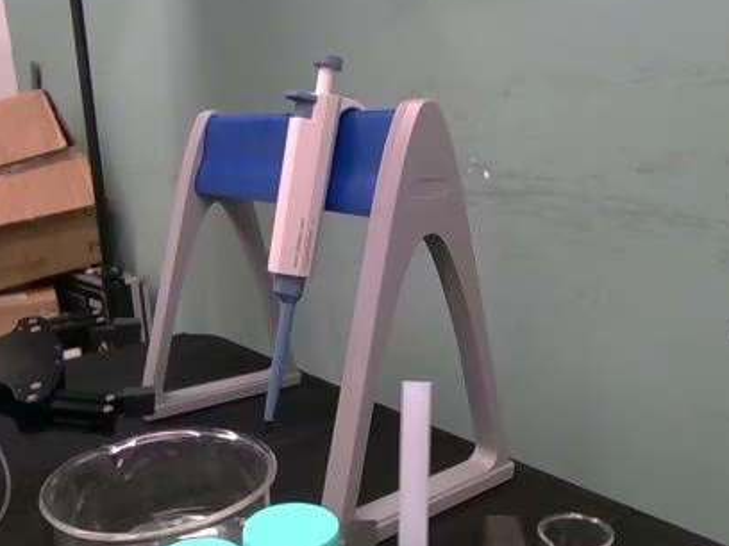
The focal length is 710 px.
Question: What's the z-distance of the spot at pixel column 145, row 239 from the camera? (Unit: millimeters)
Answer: 1723 millimeters.

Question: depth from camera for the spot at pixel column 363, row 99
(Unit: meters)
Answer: 1.017 meters.

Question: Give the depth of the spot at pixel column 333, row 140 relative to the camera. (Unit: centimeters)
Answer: 46.3 centimeters.

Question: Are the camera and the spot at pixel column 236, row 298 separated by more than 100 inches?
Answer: No.

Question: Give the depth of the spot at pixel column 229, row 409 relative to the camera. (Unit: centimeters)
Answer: 66.0 centimeters.

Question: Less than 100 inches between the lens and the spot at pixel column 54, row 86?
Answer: Yes.

